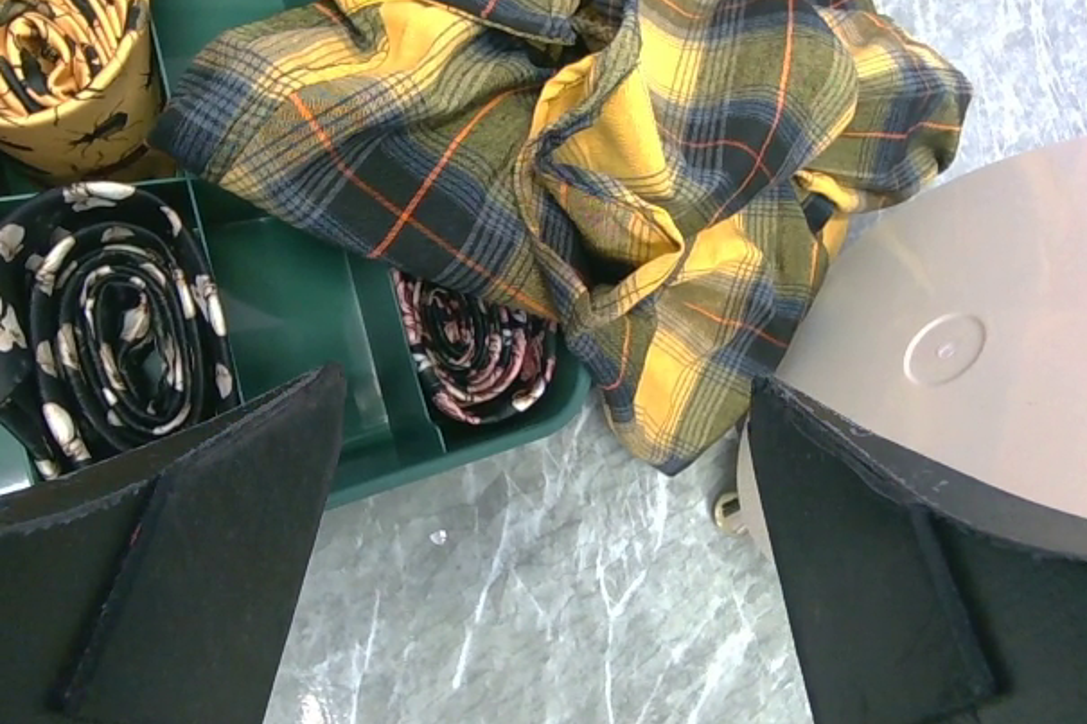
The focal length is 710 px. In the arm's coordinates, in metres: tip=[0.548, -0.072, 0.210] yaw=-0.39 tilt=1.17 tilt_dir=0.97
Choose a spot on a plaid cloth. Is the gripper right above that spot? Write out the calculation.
Plaid cloth: pixel (588, 133)
Going straight down, the gripper lands at: (376, 430)
Error right in the picture ~ 0.041 m
Error up in the picture ~ 0.097 m
Picture right, in the arm's axes = (cos(yaw), sin(yaw)) = (cos(-0.39), sin(-0.39)) = (0.925, -0.380)
Picture up, in the arm's axes = (-sin(yaw), cos(yaw)) = (0.380, 0.925)
Move = error right * picture right + error up * picture up = 0.041 * (0.925, -0.380) + 0.097 * (0.380, 0.925) = (0.075, 0.074) m
New position = tip + move = (0.548, -0.072) + (0.075, 0.074) = (0.623, 0.002) m
Length of the move = sqrt(0.075**2 + 0.074**2) = 0.105 m
Lined up (within 0.02 m)? 0.105 >= 0.02, so no
